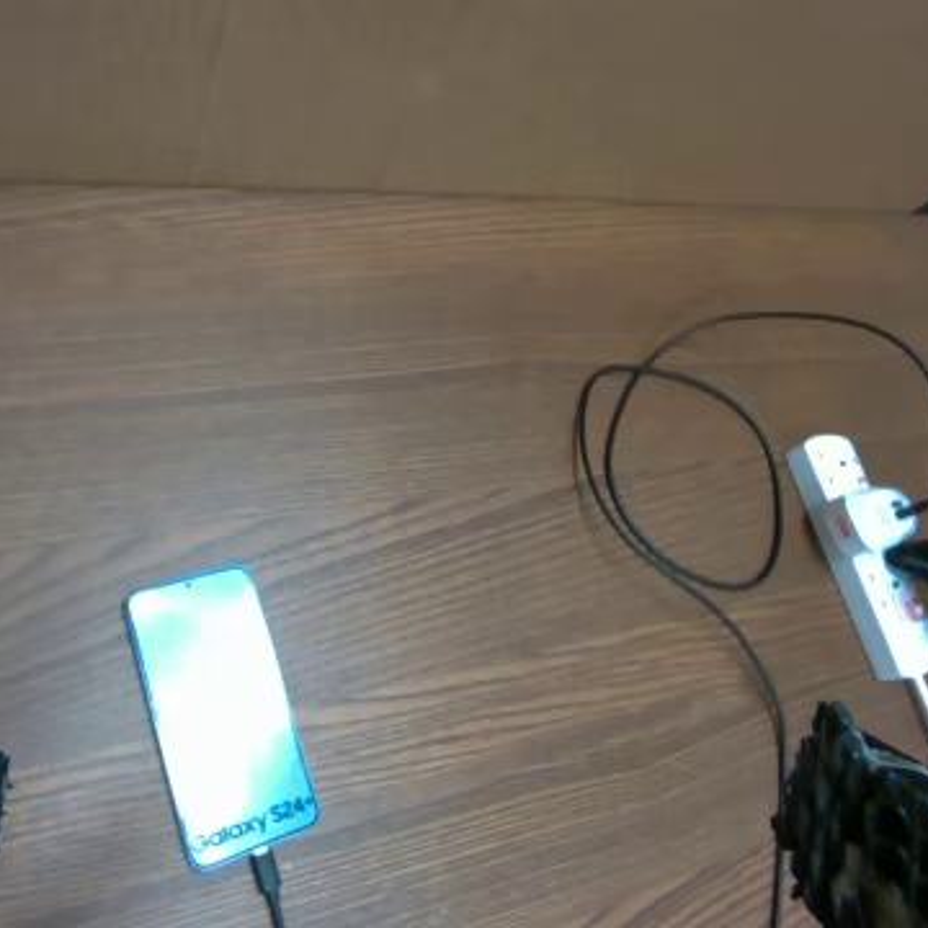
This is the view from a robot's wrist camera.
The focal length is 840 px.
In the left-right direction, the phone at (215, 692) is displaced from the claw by 0.11 metres left.
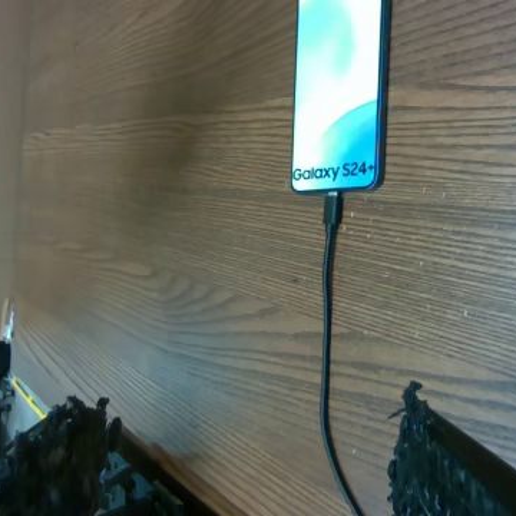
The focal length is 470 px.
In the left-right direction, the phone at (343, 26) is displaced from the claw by 0.06 metres right.
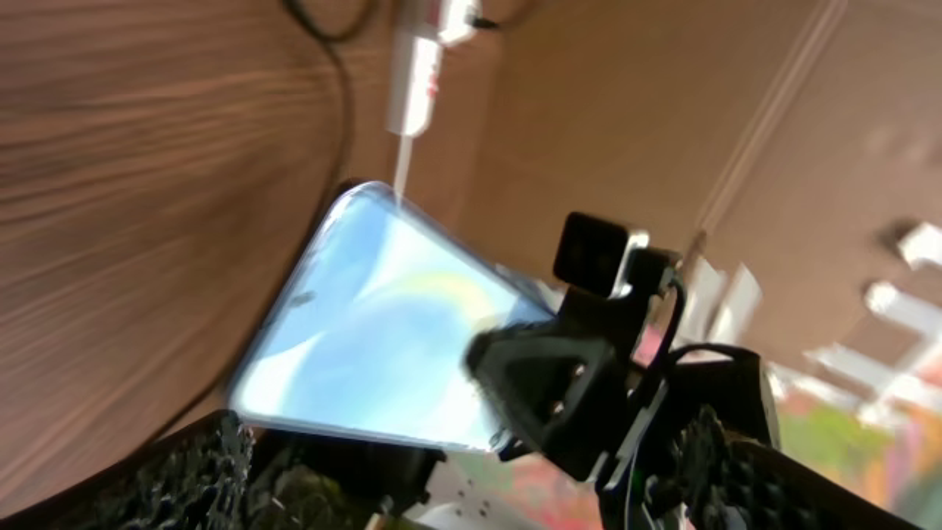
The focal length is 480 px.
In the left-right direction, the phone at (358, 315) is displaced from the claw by 0.03 metres left.
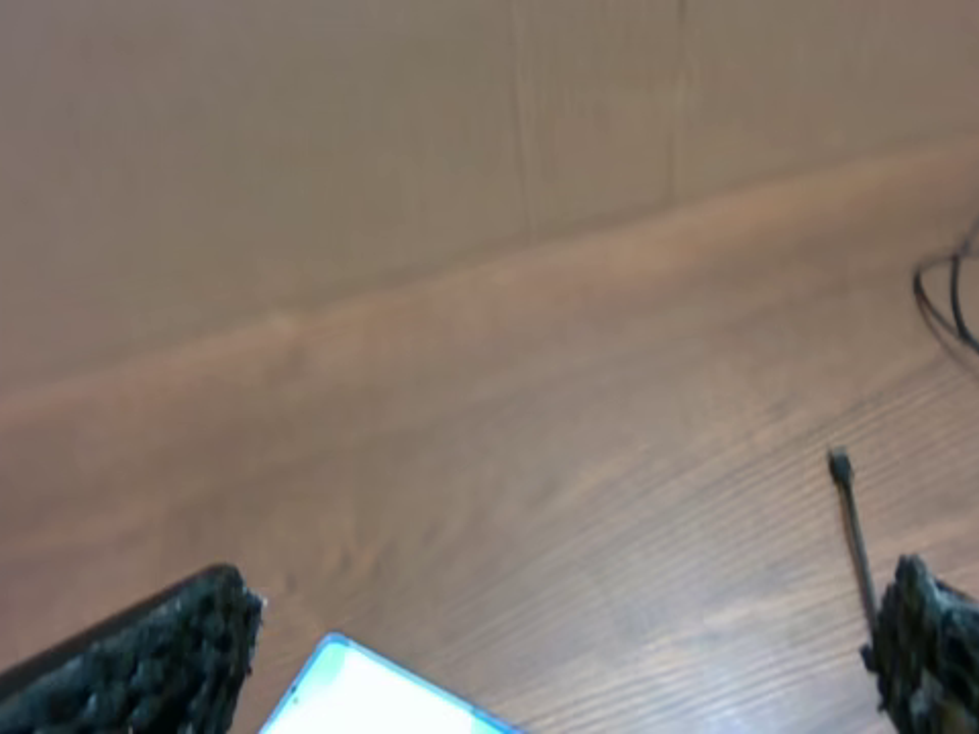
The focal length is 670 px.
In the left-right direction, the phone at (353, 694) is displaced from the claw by 0.12 metres left.
